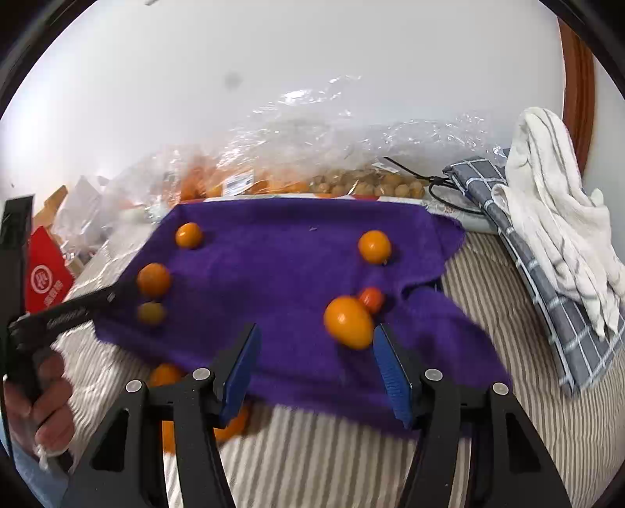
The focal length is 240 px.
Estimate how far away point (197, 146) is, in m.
0.383
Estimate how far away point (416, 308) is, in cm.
16.7
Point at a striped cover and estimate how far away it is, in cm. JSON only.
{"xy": [293, 457], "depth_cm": 12.2}
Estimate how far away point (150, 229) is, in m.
0.346
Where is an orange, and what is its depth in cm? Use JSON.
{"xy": [348, 321], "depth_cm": 16.2}
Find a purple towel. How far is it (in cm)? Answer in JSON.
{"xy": [272, 262], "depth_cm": 24.8}
